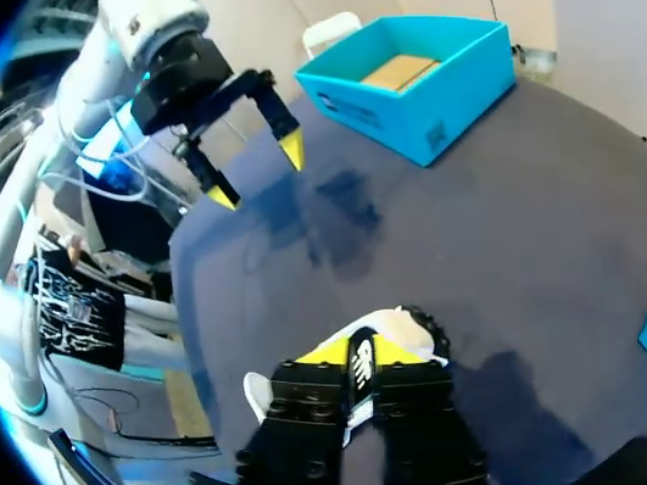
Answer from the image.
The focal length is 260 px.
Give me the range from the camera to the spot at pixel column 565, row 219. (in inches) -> 8.5 inches.
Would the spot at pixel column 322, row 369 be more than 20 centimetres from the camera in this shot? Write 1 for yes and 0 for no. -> 0
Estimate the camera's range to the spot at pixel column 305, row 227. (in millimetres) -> 456 millimetres.
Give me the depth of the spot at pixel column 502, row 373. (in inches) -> 8.0 inches.
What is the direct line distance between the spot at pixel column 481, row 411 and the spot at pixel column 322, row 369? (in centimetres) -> 25.1 centimetres.
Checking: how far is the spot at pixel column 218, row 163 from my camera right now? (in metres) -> 1.869 metres.
